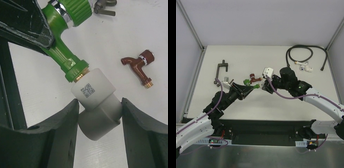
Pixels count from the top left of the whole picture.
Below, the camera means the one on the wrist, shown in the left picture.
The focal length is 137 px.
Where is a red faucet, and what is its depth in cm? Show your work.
Location: (138, 64)
Endpoints: (135, 73), (153, 55)
Apparent size = √((153 - 135)² + (73 - 55)²) = 25 px
True size ≈ 6.8 cm
Depth = focal length × true size / apparent size = 137 × 6.8 / 25 = 37.3 cm
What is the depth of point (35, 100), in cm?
33.5
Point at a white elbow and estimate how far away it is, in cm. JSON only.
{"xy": [92, 89], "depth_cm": 12.1}
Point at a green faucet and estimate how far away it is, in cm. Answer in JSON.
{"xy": [61, 52], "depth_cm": 12.9}
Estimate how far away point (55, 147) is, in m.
0.069
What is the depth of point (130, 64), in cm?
37.1
